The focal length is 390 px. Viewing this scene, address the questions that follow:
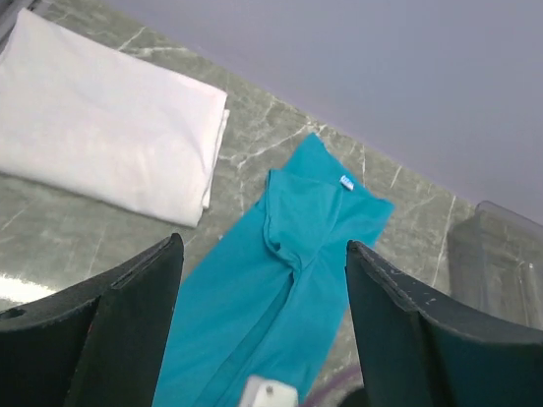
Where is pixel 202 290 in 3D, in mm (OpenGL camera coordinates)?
(-86, -109, -483)

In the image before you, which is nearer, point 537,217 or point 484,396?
point 484,396

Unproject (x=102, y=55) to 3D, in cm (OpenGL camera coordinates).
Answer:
(-22.6, 19.8, -51.6)

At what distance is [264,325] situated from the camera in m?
0.502

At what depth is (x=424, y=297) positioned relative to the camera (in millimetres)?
89

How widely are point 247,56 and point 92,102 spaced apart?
243 mm

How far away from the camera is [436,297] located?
89 millimetres

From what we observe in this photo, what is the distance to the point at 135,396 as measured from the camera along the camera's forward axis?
4.08 inches

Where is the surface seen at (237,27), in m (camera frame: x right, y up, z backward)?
(-0.049, 0.256, -0.555)

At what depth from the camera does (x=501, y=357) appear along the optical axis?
45mm

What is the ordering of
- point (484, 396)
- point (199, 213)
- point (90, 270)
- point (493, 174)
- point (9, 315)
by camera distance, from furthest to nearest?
point (493, 174) → point (199, 213) → point (90, 270) → point (9, 315) → point (484, 396)

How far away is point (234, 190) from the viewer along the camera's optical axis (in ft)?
1.825

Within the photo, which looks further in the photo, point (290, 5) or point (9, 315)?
point (290, 5)

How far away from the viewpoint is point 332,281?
0.562 meters

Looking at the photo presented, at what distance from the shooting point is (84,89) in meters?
0.483

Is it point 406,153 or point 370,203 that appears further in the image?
point 406,153

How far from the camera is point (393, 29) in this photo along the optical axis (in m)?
0.504

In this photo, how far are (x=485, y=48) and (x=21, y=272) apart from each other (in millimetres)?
618

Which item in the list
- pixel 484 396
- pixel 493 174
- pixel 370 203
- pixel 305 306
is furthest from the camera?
pixel 493 174

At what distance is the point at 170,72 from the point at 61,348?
1.771 feet

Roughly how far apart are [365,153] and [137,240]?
433 millimetres

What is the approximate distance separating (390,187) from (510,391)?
68.6cm

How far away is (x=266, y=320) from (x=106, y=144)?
30.0 centimetres
